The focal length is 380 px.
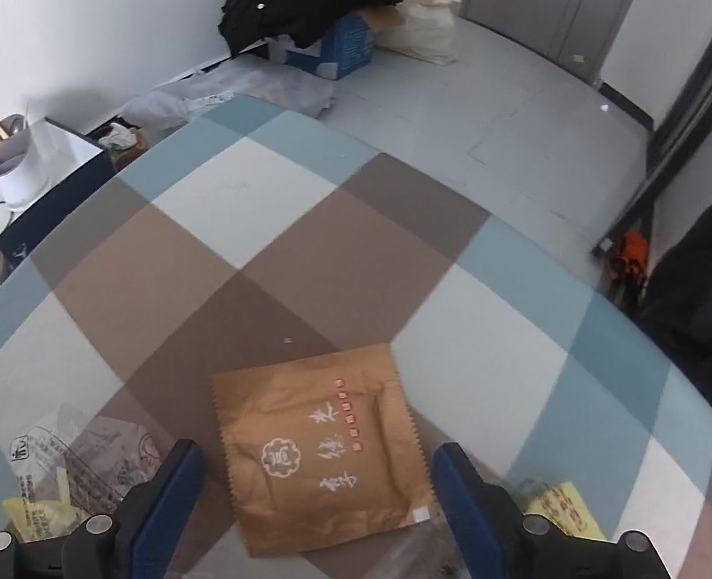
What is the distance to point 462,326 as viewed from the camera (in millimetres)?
143

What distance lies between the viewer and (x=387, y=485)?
10.8 centimetres

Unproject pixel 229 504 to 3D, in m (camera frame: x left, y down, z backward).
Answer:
(0.039, 0.066, -0.100)

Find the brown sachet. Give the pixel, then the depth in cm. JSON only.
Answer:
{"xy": [321, 451], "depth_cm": 11.2}

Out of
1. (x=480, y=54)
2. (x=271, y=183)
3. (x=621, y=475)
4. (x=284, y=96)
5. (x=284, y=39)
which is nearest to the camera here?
(x=621, y=475)

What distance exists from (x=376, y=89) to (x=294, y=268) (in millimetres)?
1073

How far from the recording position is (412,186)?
0.179m

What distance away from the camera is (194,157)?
0.176m

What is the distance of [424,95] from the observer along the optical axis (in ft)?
3.468

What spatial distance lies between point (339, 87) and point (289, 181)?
3.294 ft

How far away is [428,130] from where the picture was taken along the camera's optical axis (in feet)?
3.100

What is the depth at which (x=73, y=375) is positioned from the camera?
11.2 cm

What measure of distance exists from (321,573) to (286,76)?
0.960m

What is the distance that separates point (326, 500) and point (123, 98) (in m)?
1.035

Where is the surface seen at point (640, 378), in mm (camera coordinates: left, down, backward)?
(-140, 36, -142)

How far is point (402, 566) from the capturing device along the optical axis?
96 millimetres

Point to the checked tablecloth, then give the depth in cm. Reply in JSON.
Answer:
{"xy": [251, 215], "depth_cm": 15.8}

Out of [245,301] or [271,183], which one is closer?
[245,301]
